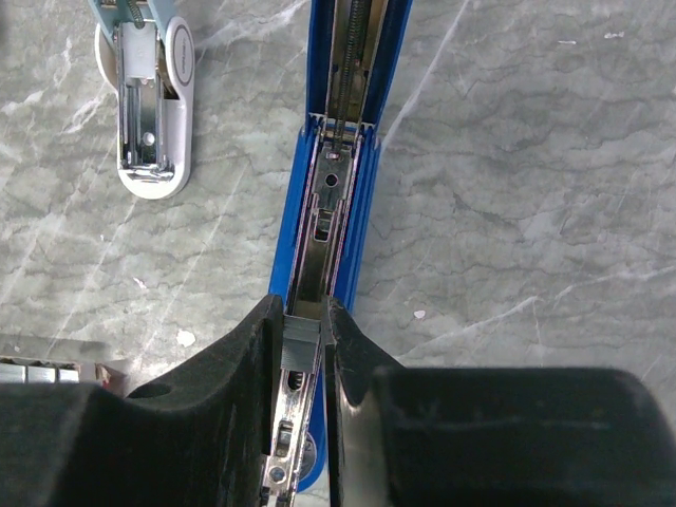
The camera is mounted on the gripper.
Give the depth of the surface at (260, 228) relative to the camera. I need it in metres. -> 0.185 metres
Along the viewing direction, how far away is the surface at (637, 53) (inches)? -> 6.9 inches
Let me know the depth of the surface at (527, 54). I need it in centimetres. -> 17.6 centimetres
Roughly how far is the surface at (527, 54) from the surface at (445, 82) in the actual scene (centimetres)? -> 3.3 centimetres
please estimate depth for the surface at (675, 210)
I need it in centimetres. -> 18.3 centimetres
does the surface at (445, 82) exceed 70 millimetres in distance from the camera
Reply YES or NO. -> YES
